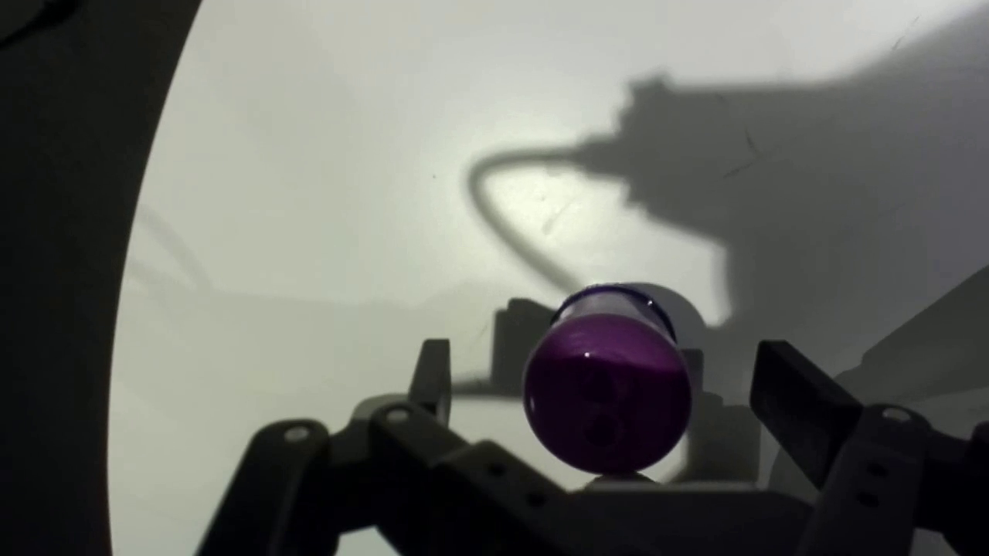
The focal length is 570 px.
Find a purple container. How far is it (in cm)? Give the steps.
Pixel: (606, 383)
Edges: (523, 379), (688, 379)
Size in the image = 688 - 523 = 165 px
True size ~ 4.3 cm
Distance from the camera = focal length * true size / size in the image = 570 * 4.3 / 165 = 14.9 cm
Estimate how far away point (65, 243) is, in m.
1.115
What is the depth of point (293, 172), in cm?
22.5
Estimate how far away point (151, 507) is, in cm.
27.2
